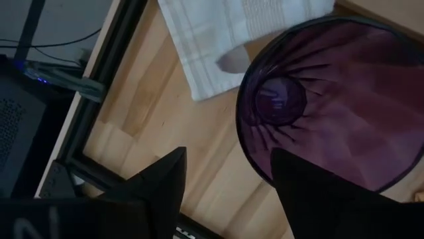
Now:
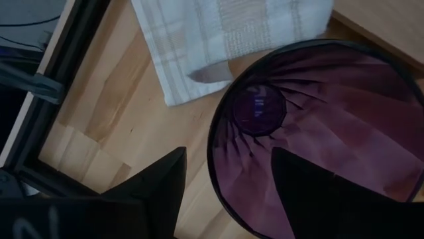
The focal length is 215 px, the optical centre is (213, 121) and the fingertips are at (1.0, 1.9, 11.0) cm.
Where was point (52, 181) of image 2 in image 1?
[95, 172]
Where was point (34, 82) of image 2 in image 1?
[81, 84]
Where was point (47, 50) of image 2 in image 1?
[91, 57]
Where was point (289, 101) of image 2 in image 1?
[307, 89]
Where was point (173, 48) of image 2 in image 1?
[199, 49]
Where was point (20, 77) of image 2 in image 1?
[69, 80]
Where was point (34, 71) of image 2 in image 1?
[81, 75]
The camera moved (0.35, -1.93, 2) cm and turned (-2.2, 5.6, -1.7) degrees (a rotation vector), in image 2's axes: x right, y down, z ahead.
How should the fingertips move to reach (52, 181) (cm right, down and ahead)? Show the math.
In image 1: (95, 172)
Lens distortion: small
With the camera's turn undone = (95, 172) rotated by (2.2, -5.6, 1.7) degrees = (66, 162)
Disparity in y = 162 - 181 = -19 px
Pixels from centre = 162 - 121 = 41 px
Depth = (focal length × move down - pixels from centre × move ahead) / disparity = (215 × (-1.93) - 41 × 2) / (-19) = (-414.95 - 82) / (-19) = -496.95 / (-19) = 26.2 cm
Right of the camera ≈ -19.9 cm
Down from the camera ≈ 7.4 cm
Offset = (right, down, depth) - fingertips = (-19.9, 7.4, 26.2) - (1.0, 1.9, 11.0) = (-20.9, 5.5, 15.2) cm
Would the fingertips close on that exact spot? no
